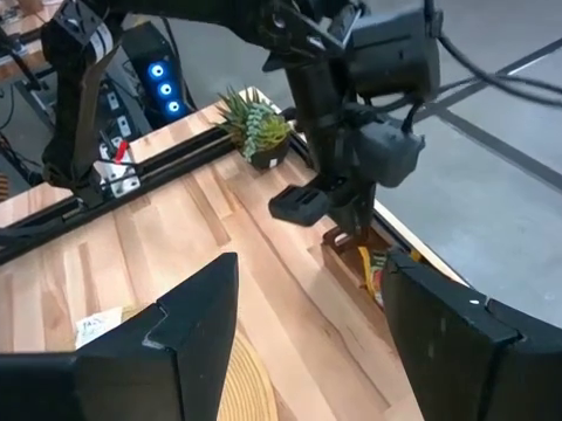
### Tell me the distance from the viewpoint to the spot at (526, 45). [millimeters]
The spot at (526, 45) sits about 2235 millimeters away.

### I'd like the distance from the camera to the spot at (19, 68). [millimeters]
The spot at (19, 68) sits about 1328 millimeters away.

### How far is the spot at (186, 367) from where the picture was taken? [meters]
Its depth is about 0.064 meters.

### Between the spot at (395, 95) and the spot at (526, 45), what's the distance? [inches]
About 98.8 inches.

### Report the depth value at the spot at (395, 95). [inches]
The camera is 12.7 inches from the spot at (395, 95).

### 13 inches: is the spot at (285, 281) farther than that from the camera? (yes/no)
yes

